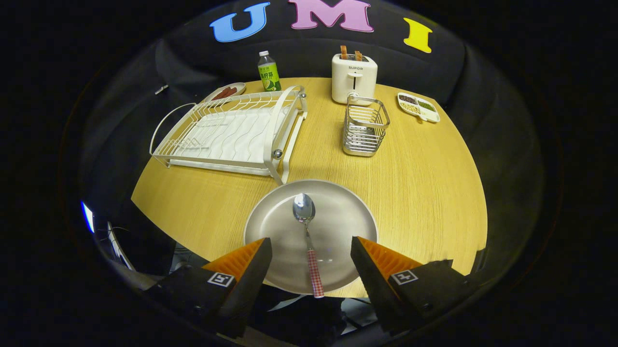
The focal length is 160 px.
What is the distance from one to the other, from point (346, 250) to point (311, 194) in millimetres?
116

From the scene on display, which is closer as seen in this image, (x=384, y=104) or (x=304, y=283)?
(x=304, y=283)

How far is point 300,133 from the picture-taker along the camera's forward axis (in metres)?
0.35

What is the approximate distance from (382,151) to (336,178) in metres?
0.13

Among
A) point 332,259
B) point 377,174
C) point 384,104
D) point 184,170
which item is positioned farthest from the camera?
point 384,104

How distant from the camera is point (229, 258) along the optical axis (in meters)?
0.10

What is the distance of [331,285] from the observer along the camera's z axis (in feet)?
0.55

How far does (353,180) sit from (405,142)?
0.19 m

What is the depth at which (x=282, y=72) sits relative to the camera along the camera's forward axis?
1.879 feet

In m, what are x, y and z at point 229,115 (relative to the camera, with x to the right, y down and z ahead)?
(-0.259, -0.228, 0.405)

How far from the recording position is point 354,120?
0.732 feet

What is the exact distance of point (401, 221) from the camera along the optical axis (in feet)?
0.74

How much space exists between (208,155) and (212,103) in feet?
0.72

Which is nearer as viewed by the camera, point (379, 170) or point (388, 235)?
point (388, 235)

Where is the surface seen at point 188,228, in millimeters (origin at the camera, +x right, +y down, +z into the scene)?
(-263, 118, 240)

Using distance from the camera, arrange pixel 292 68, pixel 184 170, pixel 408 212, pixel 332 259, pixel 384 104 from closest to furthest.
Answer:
1. pixel 332 259
2. pixel 408 212
3. pixel 184 170
4. pixel 384 104
5. pixel 292 68

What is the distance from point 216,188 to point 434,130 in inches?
23.44

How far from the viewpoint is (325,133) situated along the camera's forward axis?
346 mm

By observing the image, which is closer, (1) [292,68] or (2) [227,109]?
(2) [227,109]

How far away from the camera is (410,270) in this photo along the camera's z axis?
0.218 ft

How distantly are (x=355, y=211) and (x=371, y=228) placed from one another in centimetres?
4.1

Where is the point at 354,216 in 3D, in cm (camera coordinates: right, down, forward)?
(6.4, 6.6, 23.6)

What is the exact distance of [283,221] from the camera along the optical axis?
0.24m
